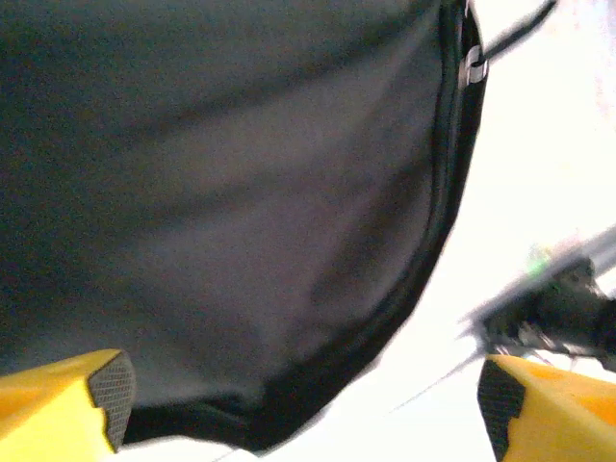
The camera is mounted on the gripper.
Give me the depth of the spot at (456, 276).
about 14.3 in
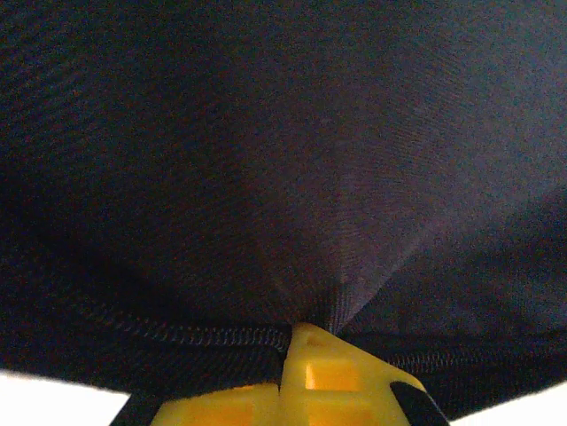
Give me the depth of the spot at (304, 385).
about 2.5 in
